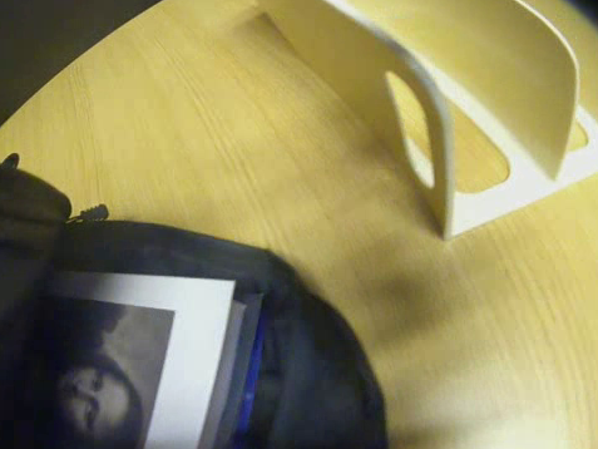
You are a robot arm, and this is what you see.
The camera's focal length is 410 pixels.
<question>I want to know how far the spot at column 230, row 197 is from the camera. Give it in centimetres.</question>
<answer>27.7</answer>
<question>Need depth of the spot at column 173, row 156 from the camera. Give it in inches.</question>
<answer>12.5</answer>
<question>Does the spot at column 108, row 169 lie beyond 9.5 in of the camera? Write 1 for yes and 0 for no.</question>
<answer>1</answer>
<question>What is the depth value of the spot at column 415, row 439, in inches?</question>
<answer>6.8</answer>
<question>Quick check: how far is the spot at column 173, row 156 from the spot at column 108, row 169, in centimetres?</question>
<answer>7.6</answer>
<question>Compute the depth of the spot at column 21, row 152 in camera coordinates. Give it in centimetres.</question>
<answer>44.2</answer>
